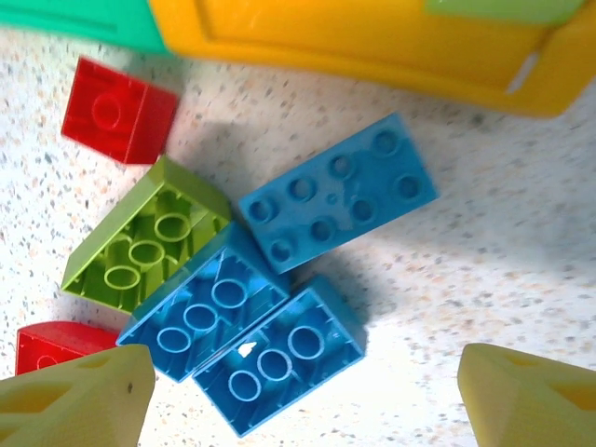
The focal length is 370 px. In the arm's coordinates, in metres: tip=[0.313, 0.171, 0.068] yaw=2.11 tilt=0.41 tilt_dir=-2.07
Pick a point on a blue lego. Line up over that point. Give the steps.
Blue lego: pixel (313, 337)
Going straight down, the gripper lands at: (327, 313)
Offset right in the picture ≈ -0.006 m
Offset up in the picture ≈ -0.012 m
Picture right, in the arm's axes = (cos(yaw), sin(yaw)) = (cos(2.11), sin(2.11)) = (-0.513, 0.858)
Picture up, in the arm's axes = (-sin(yaw), cos(yaw)) = (-0.858, -0.513)
Move = offset right × picture right + offset up × picture up = -0.006 × (-0.513, 0.858) + (-0.012) × (-0.858, -0.513) = (0.013, 0.001) m
Goal = tip + move = (0.313, 0.171) + (0.013, 0.001) = (0.326, 0.172) m
Distance to move = √(0.013² + 0.001²) = 0.013 m
Already lined up (within 0.02 m)? 0.013 < 0.02, so yes
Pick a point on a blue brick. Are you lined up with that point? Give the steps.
Blue brick: pixel (226, 289)
Going straight down, the gripper lands at: (327, 313)
Offset right in the picture ≈ -0.038 m
Offset up in the picture ≈ 0.006 m
Picture right, in the arm's axes = (cos(yaw), sin(yaw)) = (cos(2.11), sin(2.11)) = (-0.513, 0.858)
Picture up, in the arm's axes = (-sin(yaw), cos(yaw)) = (-0.858, -0.513)
Move = offset right × picture right + offset up × picture up = -0.038 × (-0.513, 0.858) + 0.006 × (-0.858, -0.513) = (0.014, -0.036) m
Goal = tip + move = (0.313, 0.171) + (0.014, -0.036) = (0.327, 0.135) m
Distance to move = √(0.014² + (-0.036)²) = 0.039 m
Lined up (within 0.02 m)? 0.039 ≥ 0.02, so no
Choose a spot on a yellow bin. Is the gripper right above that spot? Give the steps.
Yellow bin: pixel (531, 70)
Going straight down, the gripper lands at: (327, 313)
Offset right in the picture ≈ 0.055 m
Offset up in the picture ≈ 0.073 m
Picture right, in the arm's axes = (cos(yaw), sin(yaw)) = (cos(2.11), sin(2.11)) = (-0.513, 0.858)
Picture up, in the arm's axes = (-sin(yaw), cos(yaw)) = (-0.858, -0.513)
Move = offset right × picture right + offset up × picture up = 0.055 × (-0.513, 0.858) + 0.073 × (-0.858, -0.513) = (-0.091, 0.010) m
Goal = tip + move = (0.313, 0.171) + (-0.091, 0.010) = (0.222, 0.181) m
Distance to move = √((-0.091)² + 0.010²) = 0.092 m
Lined up (within 0.02 m)? 0.092 ≥ 0.02, so no
